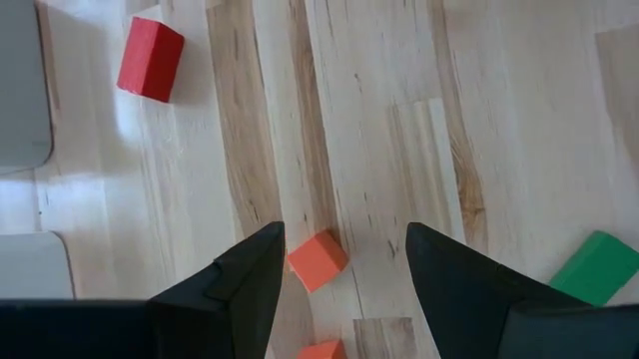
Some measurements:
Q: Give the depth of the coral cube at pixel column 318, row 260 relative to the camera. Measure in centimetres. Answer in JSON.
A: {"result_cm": 21.8}
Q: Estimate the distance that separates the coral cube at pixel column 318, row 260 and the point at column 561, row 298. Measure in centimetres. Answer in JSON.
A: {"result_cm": 16.6}
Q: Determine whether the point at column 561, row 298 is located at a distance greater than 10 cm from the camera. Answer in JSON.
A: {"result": false}
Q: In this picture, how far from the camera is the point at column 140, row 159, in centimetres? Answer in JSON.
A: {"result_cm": 28.8}
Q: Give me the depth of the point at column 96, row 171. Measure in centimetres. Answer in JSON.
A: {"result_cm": 30.1}
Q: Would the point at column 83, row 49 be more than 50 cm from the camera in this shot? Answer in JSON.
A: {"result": false}
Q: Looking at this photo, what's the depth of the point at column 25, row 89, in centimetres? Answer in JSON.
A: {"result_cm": 30.3}
